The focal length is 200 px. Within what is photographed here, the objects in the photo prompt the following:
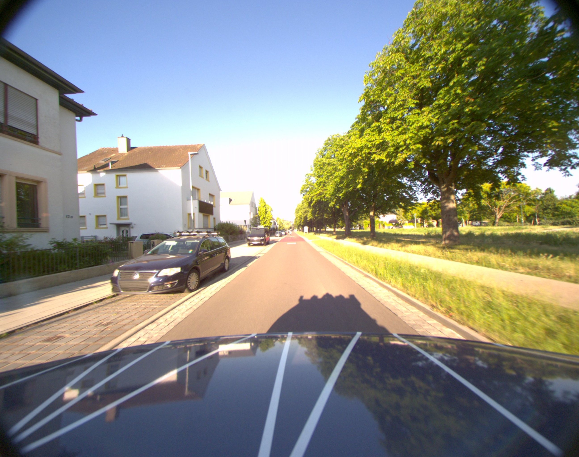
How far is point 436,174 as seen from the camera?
452 inches

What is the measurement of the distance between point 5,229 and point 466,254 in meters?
15.4

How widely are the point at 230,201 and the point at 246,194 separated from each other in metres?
4.63

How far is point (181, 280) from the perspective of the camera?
16.0 feet

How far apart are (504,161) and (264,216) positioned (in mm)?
45866

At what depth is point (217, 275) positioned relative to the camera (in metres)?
7.75

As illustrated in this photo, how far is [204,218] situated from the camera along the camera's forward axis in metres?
21.2

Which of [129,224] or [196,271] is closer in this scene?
[196,271]

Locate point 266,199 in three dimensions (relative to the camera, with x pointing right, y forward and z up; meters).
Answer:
(-6.66, 56.06, 8.62)

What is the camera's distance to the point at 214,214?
26.0 metres

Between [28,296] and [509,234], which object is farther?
[509,234]

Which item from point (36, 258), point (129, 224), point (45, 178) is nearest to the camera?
point (36, 258)

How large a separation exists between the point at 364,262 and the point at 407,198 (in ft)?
43.0

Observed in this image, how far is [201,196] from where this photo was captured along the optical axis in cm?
2259

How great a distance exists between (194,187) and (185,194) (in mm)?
2258

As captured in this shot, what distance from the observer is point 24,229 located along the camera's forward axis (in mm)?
6999

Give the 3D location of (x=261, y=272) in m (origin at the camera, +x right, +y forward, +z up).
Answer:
(-1.20, 8.23, -1.69)

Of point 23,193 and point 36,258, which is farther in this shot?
point 23,193

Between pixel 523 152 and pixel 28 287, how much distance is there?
2077 centimetres

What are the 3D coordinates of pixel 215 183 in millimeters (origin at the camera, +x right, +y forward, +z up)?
(-9916, 26911, 6234)

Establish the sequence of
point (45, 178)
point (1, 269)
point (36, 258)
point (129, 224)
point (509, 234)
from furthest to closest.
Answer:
point (129, 224), point (509, 234), point (45, 178), point (36, 258), point (1, 269)

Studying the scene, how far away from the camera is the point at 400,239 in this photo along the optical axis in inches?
549

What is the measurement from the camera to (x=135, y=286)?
443 centimetres
